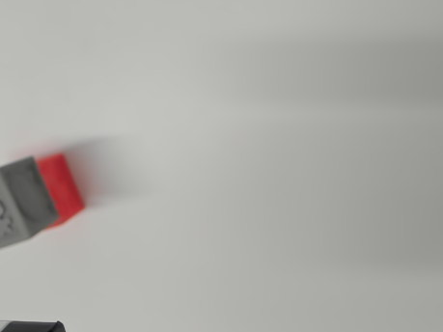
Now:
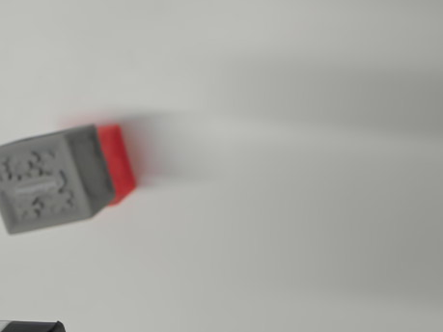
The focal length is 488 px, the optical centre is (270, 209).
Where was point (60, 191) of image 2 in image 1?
[1, 218]
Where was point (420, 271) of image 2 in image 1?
[349, 259]
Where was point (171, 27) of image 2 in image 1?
[98, 63]
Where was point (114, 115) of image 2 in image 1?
[57, 145]
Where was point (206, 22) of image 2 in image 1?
[127, 56]
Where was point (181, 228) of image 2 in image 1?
[130, 240]
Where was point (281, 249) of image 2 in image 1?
[222, 251]
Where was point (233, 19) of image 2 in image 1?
[151, 51]
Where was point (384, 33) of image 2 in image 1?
[286, 49]
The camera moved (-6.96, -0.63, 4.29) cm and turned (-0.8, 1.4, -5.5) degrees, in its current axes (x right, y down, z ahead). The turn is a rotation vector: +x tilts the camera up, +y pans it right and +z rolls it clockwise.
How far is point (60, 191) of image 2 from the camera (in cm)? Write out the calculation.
In image 1: (1, 218)
Lens distortion: small
Without the rotation = (1, 218) rotated by (0.8, -1.4, 5.5) degrees = (-14, 185)
Shift in x = -14 - 60 = -74 px
Pixels from centre = -14 - 270 = -284 px
Depth = (focal length × move right - pixels from centre × move ahead) / shift = (488 × (-6.96) - (-284) × 4.29) / (-74) = (-3396.48 - (-1218.36)) / (-74) = -2178.12 / (-74) = 29.4 cm
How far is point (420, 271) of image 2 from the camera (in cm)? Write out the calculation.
In image 1: (349, 259)
Lens distortion: small
Without the rotation = (349, 259) rotated by (0.8, -1.4, 5.5) degrees = (332, 259)
Shift in x = 332 - 420 = -88 px
Pixels from centre = 332 - 270 = 62 px
Depth = (focal length × move right - pixels from centre × move ahead) / shift = (488 × (-6.96) - 62 × 4.29) / (-88) = (-3396.48 - 265.98) / (-88) = -3662.46 / (-88) = 41.6 cm
